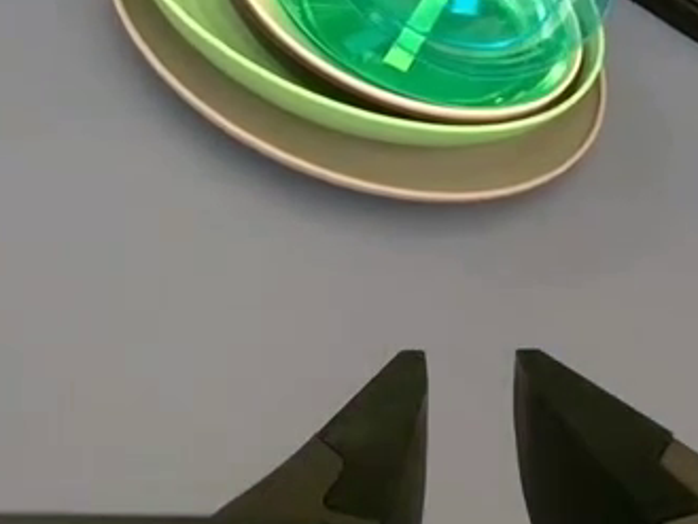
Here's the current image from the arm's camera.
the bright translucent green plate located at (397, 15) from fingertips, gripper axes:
Left: 1.4 centimeters, up: 5.3 centimeters and forward: 27.5 centimeters.
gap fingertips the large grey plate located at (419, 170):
20.1 centimeters.
